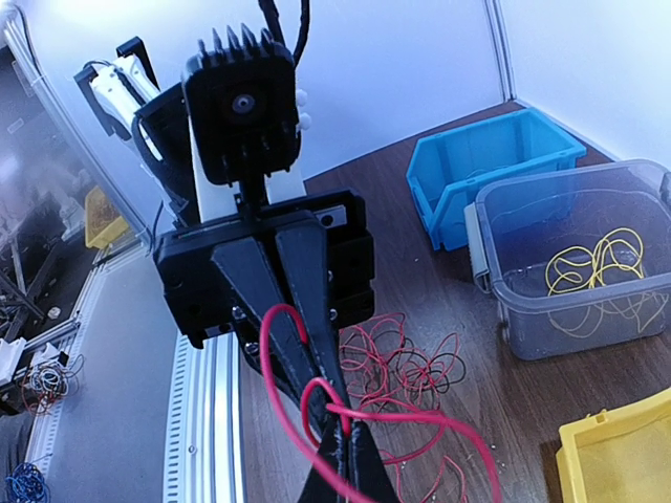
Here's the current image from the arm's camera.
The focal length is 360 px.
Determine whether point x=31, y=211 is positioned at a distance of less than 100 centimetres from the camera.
No.
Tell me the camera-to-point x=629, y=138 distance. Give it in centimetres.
About 46.3 centimetres.
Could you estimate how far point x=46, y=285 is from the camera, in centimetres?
About 291.2 centimetres.
